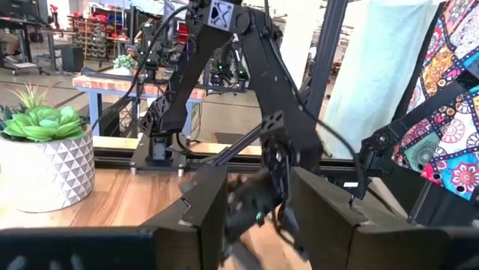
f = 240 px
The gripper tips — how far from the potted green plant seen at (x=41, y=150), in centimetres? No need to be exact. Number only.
41

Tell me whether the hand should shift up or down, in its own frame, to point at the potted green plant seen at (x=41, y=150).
down

